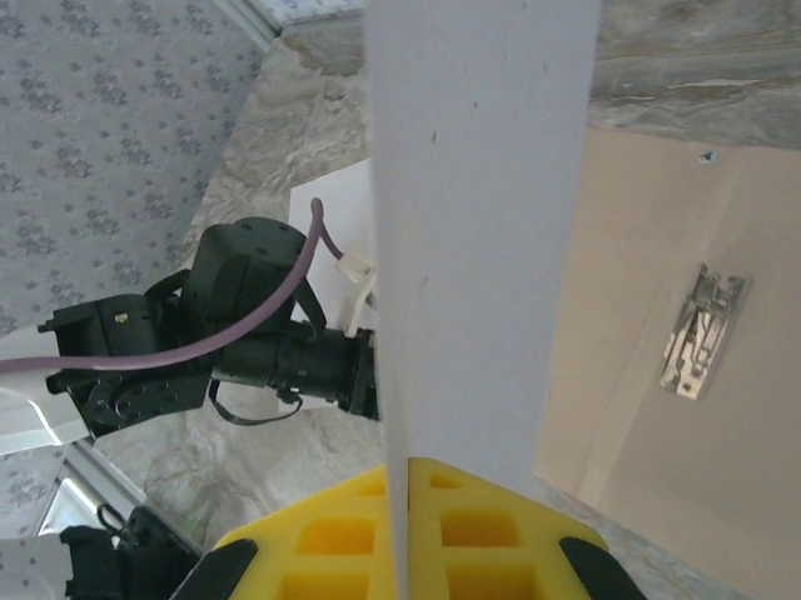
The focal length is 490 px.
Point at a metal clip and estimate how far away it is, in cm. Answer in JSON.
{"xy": [695, 330], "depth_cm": 36.5}
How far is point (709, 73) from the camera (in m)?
0.421
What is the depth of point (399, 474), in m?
0.080
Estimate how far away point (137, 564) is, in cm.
51.0
